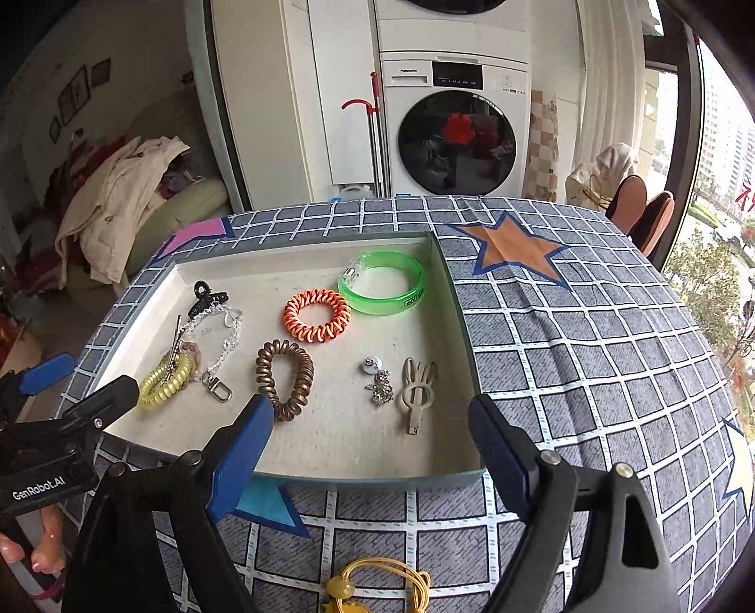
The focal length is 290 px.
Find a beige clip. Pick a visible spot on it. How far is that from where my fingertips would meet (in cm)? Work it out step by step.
Where the fingertips would meet: pixel (372, 401), depth ~ 12.9 cm
Beige clip: pixel (418, 392), depth ~ 18.0 cm
Forward = object depth - fingertip depth = 18.0 - 12.9 = 5.1 cm
Right of the fingertips ~ 3.0 cm
Down from the fingertips ~ 0.8 cm
Straight-line distance = sqrt(forward**2 + right**2 + down**2) = sqrt(5.1**2 + 3.0**2 + 0.8**2) = 6.0 cm
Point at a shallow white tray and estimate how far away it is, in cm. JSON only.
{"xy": [453, 307], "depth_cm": 19.5}
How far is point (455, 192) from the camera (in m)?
1.142
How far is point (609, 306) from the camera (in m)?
0.214
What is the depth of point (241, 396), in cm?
18.6
